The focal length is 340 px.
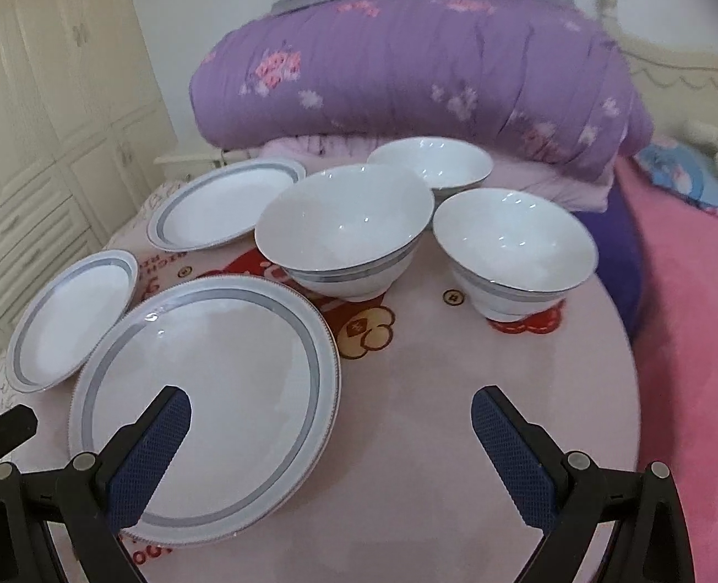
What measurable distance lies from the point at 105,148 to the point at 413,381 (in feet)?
6.28

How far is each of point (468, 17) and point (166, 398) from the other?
0.64 m

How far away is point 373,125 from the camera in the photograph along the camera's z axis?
56.8cm

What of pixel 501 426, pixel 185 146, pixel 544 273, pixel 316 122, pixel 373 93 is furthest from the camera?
pixel 185 146

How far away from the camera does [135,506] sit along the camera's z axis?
0.06m

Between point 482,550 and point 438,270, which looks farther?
point 438,270

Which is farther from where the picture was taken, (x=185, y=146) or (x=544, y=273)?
(x=185, y=146)

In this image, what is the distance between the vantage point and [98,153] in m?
1.27

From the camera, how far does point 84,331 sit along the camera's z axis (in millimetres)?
269

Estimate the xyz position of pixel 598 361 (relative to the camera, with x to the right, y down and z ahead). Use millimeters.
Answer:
(167, 48, 189)

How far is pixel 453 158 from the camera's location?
0.31 metres

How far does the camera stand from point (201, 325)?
9.11 inches

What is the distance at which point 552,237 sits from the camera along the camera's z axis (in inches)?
8.59

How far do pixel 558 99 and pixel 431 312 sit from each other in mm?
425

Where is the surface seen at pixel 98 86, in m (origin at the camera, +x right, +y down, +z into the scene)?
(-1.325, -1.086, 1.123)

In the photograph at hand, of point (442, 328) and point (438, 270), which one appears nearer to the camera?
point (442, 328)

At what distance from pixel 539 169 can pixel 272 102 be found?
522 millimetres

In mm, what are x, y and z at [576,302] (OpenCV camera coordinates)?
(170, 9, 225)

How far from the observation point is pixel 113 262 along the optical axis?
11.89 inches

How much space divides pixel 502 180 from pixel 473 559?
0.61m

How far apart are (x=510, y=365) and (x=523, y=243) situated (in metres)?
0.09

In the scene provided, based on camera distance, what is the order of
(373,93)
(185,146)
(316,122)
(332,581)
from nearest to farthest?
(332,581), (373,93), (316,122), (185,146)

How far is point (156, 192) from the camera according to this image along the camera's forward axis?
4.481 ft
